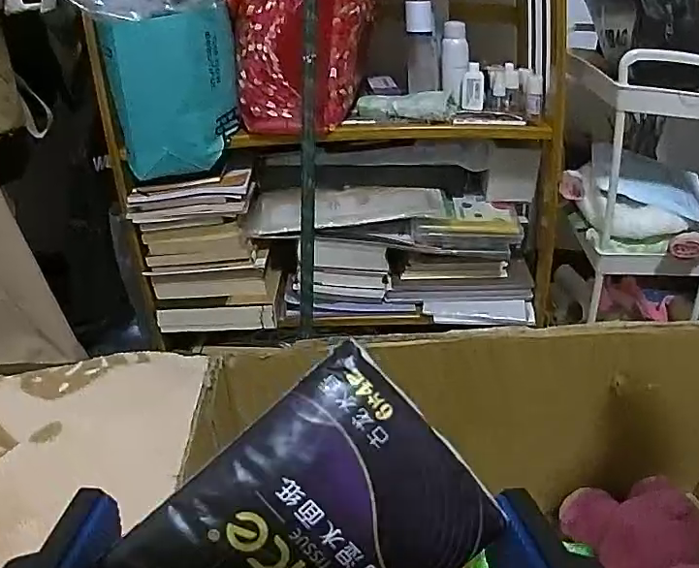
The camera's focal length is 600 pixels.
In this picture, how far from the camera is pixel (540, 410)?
9.4 inches
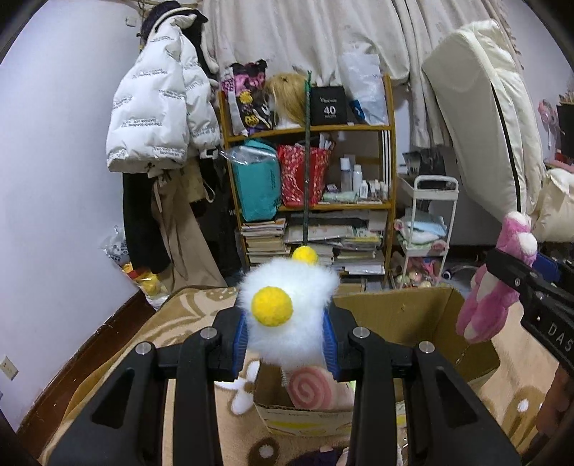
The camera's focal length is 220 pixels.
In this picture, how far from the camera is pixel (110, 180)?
31.9 inches
